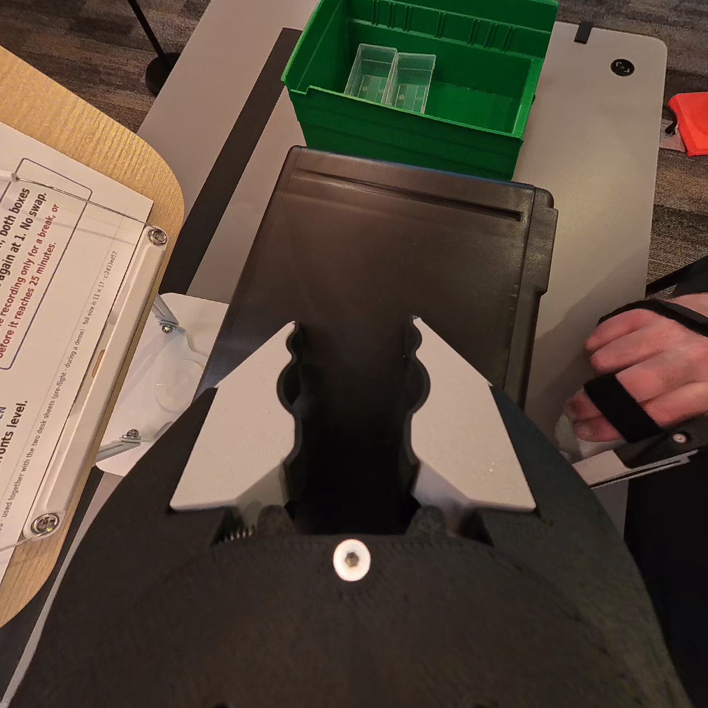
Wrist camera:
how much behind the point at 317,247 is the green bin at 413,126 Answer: ~17.9 cm
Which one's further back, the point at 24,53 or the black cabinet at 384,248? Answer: The point at 24,53
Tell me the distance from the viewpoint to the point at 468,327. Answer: ~15.2 cm
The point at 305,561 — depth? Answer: ~4.9 cm
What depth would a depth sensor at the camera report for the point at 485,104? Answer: ~44.9 cm
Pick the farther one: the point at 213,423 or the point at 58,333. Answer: The point at 58,333
